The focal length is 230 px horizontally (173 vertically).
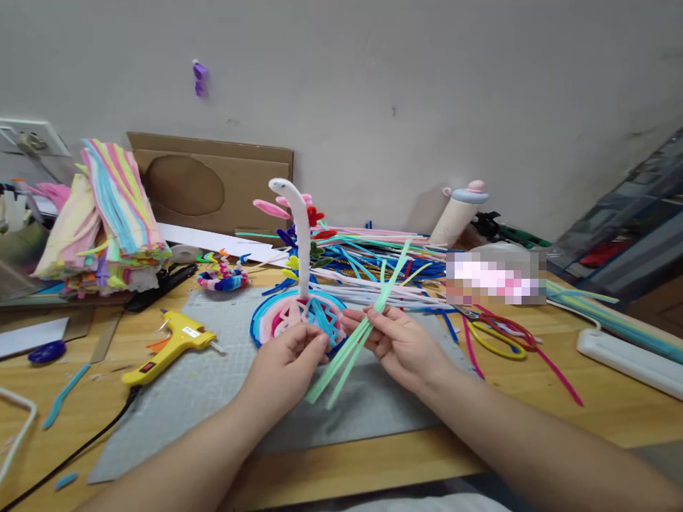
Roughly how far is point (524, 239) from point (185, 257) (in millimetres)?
787

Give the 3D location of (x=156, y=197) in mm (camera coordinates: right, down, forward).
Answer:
(-398, -165, 466)

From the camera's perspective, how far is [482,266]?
1.647 ft

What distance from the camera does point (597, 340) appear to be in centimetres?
39.0

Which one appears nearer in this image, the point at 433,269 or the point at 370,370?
the point at 370,370

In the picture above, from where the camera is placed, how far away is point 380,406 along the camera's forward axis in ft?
0.921

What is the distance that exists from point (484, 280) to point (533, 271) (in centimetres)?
8.5

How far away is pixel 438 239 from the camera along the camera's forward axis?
649 millimetres

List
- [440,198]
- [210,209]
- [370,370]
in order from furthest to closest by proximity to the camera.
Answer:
[440,198]
[210,209]
[370,370]

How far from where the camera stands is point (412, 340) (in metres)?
0.246

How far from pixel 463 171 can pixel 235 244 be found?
2.049 ft

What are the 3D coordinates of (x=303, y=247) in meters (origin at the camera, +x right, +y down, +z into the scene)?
(-0.054, -0.015, 0.315)

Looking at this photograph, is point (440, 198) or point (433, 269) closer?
point (433, 269)

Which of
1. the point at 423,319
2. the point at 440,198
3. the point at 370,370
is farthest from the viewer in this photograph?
the point at 440,198

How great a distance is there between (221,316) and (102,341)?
0.536 ft

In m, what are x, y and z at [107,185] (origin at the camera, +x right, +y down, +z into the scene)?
(-0.393, -0.156, 0.361)

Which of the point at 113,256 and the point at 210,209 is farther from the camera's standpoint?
the point at 210,209

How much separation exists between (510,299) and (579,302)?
11.2 centimetres

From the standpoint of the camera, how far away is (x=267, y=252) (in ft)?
1.723

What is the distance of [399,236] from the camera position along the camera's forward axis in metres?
0.585

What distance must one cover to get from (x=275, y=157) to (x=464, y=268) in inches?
20.11

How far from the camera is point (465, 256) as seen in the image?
20.54 inches

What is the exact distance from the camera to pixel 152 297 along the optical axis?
15.40 inches
